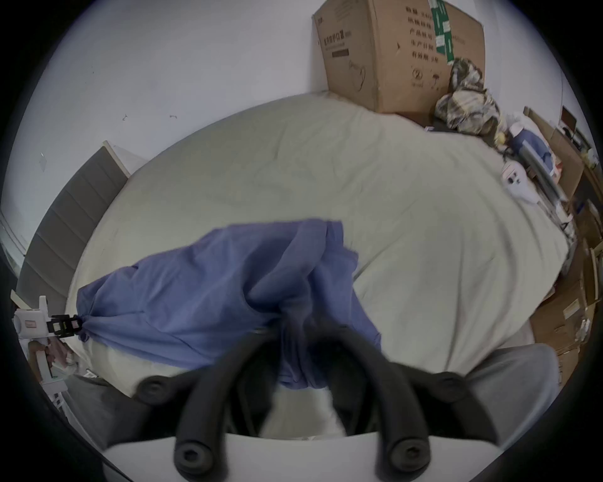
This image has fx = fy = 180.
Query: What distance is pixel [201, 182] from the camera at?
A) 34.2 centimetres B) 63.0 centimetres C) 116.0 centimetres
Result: A)
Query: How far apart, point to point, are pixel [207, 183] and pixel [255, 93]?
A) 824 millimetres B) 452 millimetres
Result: A)
